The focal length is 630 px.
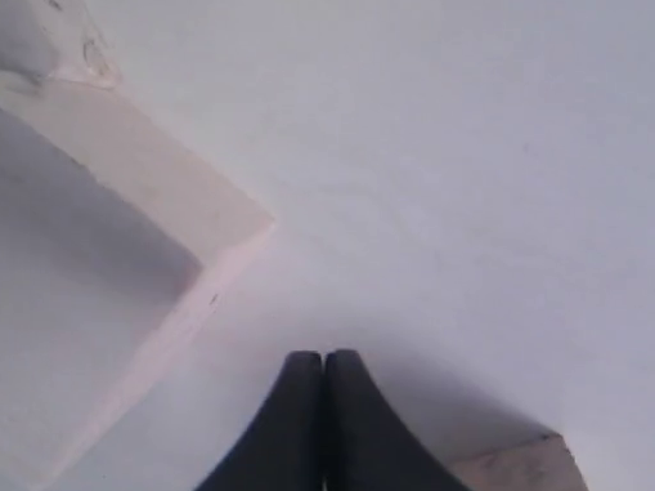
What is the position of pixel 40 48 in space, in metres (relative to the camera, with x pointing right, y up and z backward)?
(-0.089, 0.061, -0.195)

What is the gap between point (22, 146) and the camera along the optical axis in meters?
0.148

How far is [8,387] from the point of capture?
15.7cm

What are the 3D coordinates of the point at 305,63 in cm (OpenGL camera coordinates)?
(-0.8, 6.2, -21.6)

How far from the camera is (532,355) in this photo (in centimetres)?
21.6

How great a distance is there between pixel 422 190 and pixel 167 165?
0.084m

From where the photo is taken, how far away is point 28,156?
148 millimetres

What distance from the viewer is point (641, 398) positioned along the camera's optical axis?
21.3 centimetres

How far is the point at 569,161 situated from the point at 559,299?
0.045m

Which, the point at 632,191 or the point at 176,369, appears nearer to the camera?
the point at 632,191

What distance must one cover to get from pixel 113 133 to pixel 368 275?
9.6 centimetres

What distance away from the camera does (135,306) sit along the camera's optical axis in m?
0.149

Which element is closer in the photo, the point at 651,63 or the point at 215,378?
the point at 651,63

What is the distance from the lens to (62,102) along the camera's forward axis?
0.177 meters

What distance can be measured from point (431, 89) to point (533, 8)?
4.0 centimetres

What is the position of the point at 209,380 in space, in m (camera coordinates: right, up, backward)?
(-0.044, -0.050, -0.238)

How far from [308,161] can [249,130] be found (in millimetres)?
24

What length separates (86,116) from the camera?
0.593ft

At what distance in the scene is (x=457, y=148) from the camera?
211mm

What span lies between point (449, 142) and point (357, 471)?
151 mm
